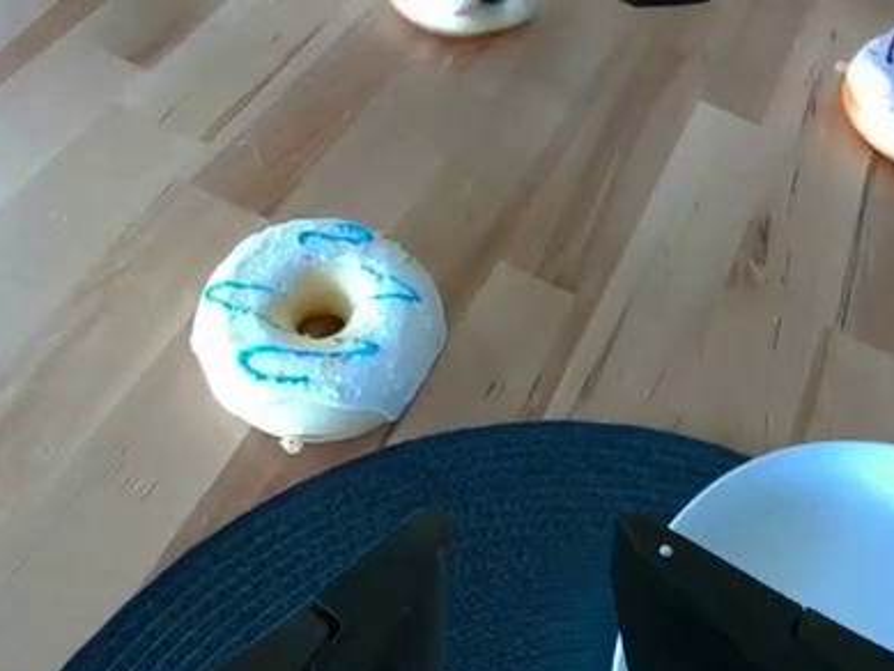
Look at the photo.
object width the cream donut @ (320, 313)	7.9 cm
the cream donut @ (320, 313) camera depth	26.3 cm
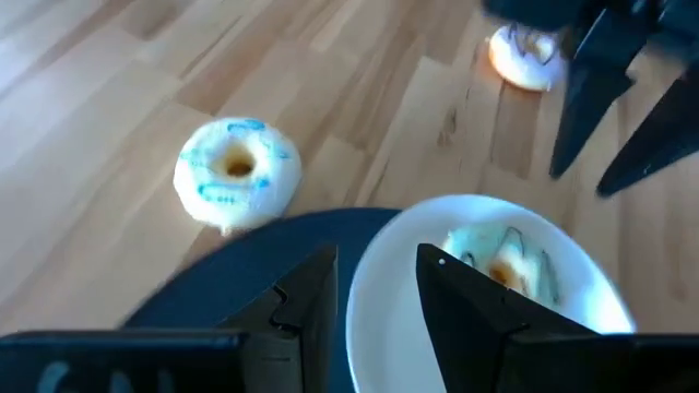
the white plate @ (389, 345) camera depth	22.4 cm
